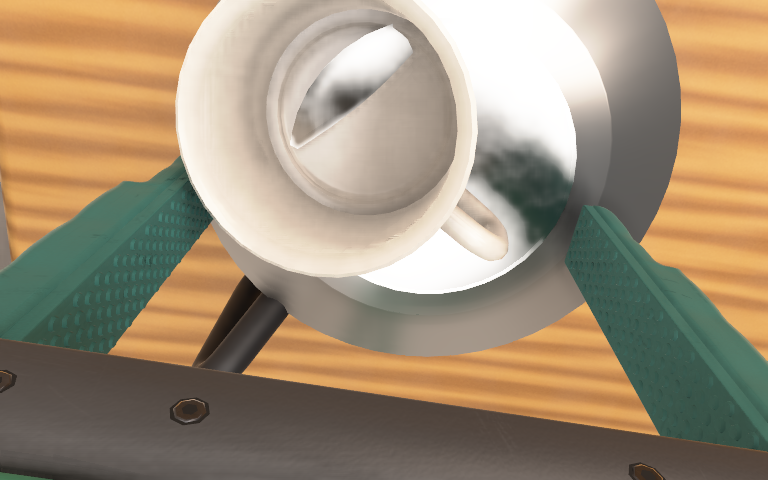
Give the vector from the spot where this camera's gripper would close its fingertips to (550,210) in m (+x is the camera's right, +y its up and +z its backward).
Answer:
(0.056, -0.001, -0.006)

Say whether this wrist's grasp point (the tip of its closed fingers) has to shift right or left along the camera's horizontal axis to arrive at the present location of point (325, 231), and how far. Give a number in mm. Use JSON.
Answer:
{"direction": "left", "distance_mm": 25}

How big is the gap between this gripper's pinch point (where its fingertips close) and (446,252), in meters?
0.03

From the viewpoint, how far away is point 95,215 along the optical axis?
137mm

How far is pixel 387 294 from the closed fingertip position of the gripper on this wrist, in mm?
45

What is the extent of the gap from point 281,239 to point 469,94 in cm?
6.7

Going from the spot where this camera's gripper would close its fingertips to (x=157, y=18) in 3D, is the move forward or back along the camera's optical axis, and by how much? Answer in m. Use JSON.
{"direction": "forward", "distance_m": 0.181}

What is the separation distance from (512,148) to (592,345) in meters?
0.34

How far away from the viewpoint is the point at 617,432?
8.0cm

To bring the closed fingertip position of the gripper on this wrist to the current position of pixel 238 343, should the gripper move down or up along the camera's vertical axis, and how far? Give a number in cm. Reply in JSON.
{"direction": "down", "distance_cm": 5.7}

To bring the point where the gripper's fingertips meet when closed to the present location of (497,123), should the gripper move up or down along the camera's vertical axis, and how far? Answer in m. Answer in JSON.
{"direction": "up", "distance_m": 0.028}

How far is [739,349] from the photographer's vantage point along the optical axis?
127 mm

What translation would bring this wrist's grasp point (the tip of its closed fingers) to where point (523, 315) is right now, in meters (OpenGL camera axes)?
(0.054, -0.045, -0.038)

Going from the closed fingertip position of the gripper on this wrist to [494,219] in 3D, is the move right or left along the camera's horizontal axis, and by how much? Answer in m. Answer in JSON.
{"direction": "right", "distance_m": 0.029}

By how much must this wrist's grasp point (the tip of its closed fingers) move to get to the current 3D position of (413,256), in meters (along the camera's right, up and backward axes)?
(0.006, -0.019, -0.015)

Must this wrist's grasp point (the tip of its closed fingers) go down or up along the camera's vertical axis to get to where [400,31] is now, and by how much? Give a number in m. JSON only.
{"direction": "up", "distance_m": 0.057}

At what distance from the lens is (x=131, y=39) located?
1.297 ft

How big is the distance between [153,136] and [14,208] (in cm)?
13.6

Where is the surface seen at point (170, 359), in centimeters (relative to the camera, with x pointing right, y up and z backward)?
(-19.1, -10.7, -51.0)

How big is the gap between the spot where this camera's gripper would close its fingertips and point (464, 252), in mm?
34
